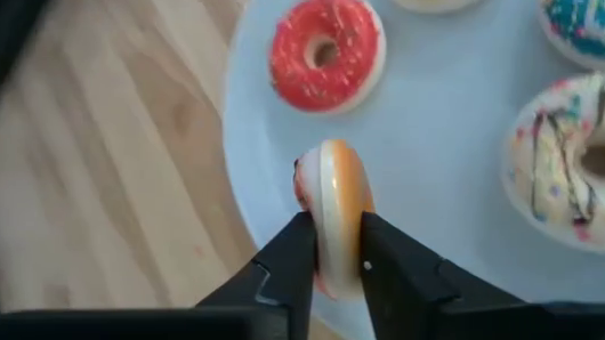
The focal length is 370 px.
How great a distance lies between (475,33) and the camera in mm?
127

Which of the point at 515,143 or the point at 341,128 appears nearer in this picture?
the point at 515,143

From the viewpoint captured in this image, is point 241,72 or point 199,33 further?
point 199,33

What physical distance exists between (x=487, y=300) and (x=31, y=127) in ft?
1.15

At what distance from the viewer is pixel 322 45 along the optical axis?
5.68 inches

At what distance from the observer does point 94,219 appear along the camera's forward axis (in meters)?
0.25

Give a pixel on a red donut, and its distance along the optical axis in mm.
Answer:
[327,50], 145 mm

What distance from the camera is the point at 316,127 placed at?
6.18 inches

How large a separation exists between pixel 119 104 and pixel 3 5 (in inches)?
6.22

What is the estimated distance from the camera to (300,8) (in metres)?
0.15

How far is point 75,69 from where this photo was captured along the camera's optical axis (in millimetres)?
270

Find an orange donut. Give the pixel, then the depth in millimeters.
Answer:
(335, 208), 100 millimeters

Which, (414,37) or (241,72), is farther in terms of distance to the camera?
(241,72)

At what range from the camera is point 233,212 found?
18.6 cm

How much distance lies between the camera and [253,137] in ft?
0.54

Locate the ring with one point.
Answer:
(335, 267)

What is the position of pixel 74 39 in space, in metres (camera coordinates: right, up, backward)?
(-0.167, 0.096, -0.273)

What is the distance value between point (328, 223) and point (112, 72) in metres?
0.21

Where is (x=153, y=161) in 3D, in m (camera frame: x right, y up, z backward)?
(-0.088, 0.005, -0.220)

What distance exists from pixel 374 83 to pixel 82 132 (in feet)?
0.72
